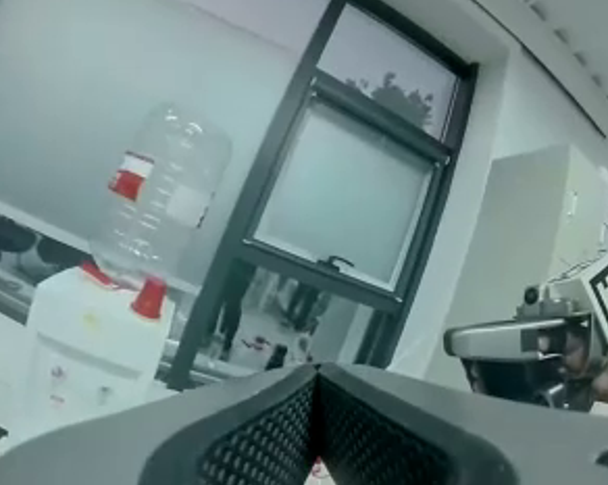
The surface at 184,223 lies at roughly 28 inches from the camera.
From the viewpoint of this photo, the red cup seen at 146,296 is 25 inches away.
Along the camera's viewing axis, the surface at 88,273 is 26 inches out.
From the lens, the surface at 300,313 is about 58 inches away.
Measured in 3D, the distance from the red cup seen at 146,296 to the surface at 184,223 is 7 inches.
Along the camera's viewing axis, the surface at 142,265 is 27 inches out.
